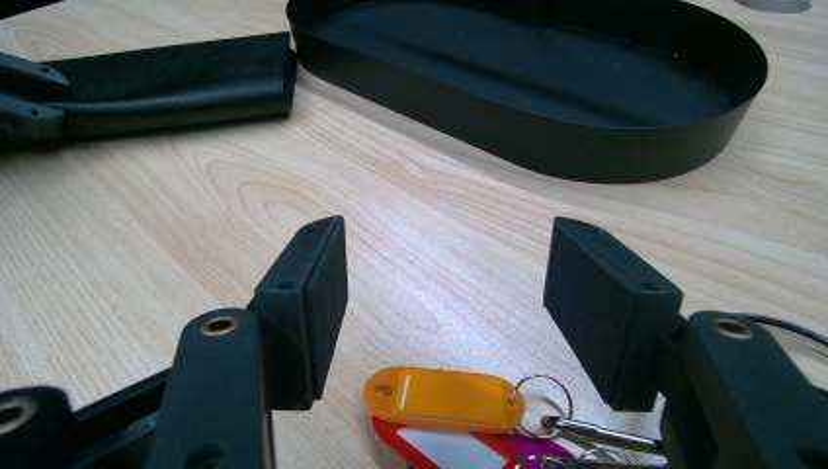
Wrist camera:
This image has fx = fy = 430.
<question>What's the real length of the orange tag near (x=424, y=397), longest dimension in millimetres?</question>
<answer>about 48 millimeters</answer>
<question>checking depth order, the orange tag near (x=424, y=397) or the black oval tray near (x=598, y=90) nearer the camera?</question>
<answer>the orange tag</answer>
